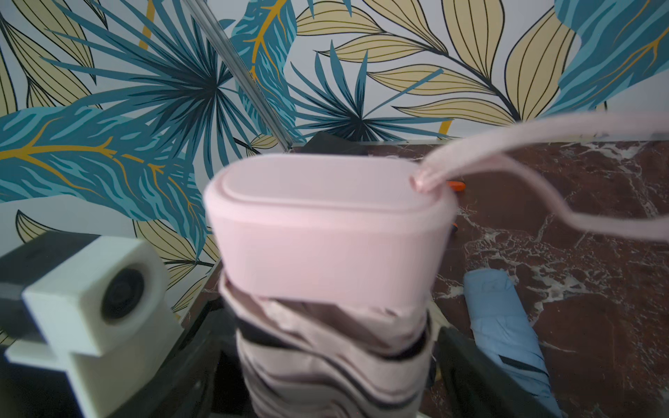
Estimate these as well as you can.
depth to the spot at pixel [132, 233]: 52.9 cm.
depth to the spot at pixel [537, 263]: 34.2 cm.
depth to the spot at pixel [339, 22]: 47.4 cm.
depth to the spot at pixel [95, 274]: 8.2 cm.
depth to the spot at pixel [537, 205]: 38.5 cm.
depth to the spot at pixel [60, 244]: 8.7 cm.
